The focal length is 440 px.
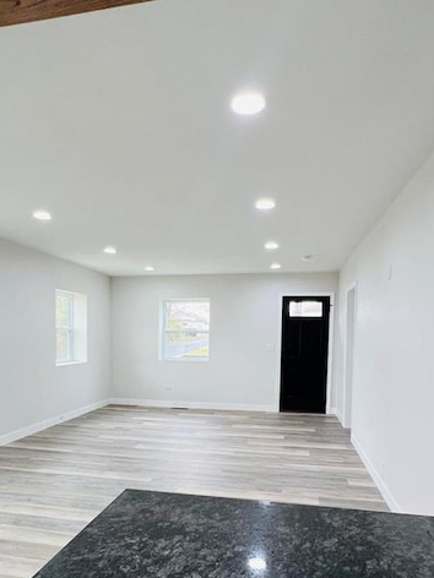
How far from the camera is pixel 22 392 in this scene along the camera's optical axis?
5385 mm

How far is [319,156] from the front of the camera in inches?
113

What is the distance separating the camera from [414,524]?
1055 millimetres

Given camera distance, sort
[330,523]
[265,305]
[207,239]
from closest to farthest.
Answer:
[330,523] < [207,239] < [265,305]

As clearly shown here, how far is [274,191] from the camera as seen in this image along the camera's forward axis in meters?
3.51

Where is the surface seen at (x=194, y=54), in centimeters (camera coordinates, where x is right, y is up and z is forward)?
(-9, 89, 189)

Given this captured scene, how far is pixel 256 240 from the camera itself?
5.16 metres

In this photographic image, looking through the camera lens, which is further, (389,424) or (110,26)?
(389,424)

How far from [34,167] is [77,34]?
1428 millimetres

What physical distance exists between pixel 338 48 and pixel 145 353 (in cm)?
674

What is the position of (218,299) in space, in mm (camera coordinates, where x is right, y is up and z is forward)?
(19, -263, 7766)

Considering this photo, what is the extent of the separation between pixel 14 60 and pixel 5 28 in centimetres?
20

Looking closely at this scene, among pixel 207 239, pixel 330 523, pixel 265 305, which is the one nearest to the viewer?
pixel 330 523

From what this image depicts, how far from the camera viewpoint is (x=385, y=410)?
357 centimetres

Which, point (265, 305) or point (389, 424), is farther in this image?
point (265, 305)

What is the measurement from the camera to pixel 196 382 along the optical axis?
7737 millimetres

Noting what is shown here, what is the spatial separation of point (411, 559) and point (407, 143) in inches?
94.2

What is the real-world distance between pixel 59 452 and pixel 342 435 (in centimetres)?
366

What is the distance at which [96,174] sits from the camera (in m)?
3.12

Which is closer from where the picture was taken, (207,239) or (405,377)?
(405,377)

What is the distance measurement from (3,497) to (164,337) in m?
4.83

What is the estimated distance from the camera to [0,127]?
8.18 ft

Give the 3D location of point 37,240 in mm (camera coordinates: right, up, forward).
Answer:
(-2120, 512, 5221)
